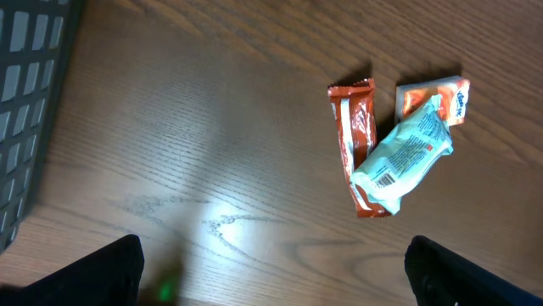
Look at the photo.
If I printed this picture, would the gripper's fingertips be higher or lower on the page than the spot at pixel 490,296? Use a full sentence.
In the picture, the gripper's fingertips appear higher than the spot at pixel 490,296.

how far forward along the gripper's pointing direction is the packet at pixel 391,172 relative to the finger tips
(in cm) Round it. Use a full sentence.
Moving straight along its axis, the tool tip reaches the level of the packet at pixel 391,172 after 18 cm.

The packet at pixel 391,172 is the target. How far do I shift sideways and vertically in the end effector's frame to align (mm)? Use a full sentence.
The in-plane displacement from the gripper axis to the packet at pixel 391,172 amounts to 125 mm to the right and 74 mm down.

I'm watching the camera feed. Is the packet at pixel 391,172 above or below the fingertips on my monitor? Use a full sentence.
The packet at pixel 391,172 appears above the fingertips in the photo.

